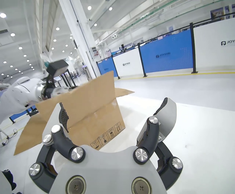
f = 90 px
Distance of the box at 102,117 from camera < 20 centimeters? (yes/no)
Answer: no
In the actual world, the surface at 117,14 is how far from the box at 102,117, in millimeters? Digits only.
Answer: 5640
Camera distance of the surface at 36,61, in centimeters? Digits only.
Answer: 555.8
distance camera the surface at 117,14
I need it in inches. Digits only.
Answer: 165.4
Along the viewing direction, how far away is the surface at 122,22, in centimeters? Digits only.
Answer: 466.8
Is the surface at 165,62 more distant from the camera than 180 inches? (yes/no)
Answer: no
